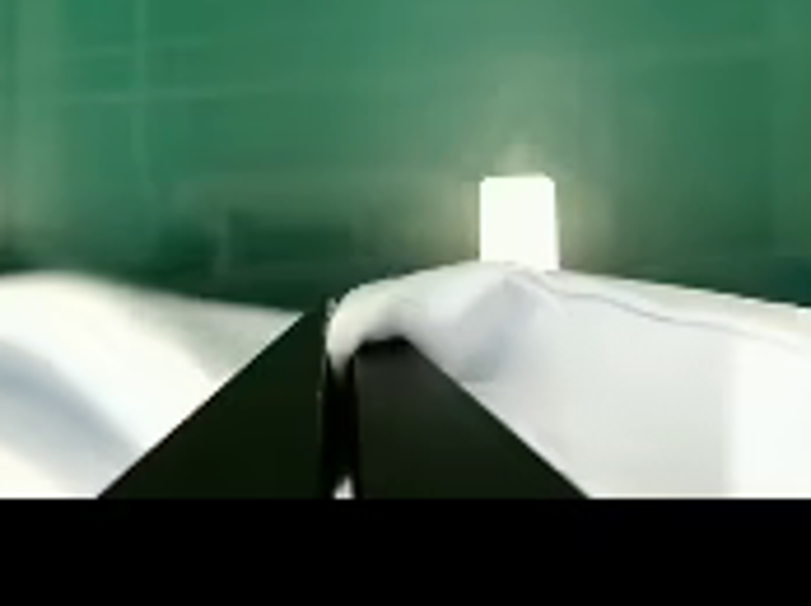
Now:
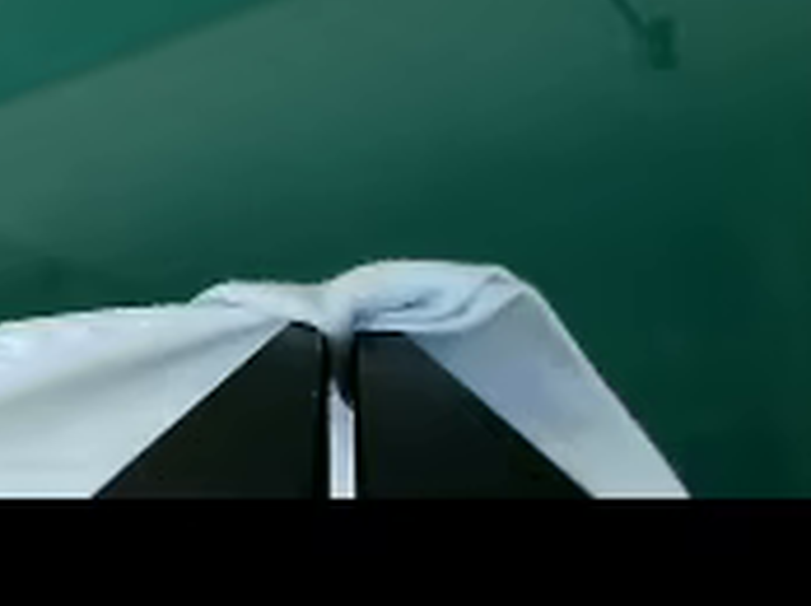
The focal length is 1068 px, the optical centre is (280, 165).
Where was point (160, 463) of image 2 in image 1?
on the gripper
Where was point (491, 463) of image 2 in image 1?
on the gripper
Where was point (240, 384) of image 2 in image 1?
on the gripper
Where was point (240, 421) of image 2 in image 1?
on the gripper
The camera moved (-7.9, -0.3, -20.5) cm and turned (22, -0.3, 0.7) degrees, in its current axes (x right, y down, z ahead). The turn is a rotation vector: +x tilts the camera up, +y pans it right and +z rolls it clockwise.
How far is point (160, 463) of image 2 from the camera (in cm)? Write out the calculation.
In image 1: it moves with the camera, so can't triangulate
Estimated depth ≈ 11.0 cm
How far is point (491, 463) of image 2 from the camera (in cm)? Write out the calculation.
In image 1: it moves with the camera, so can't triangulate
Estimated depth ≈ 11.1 cm
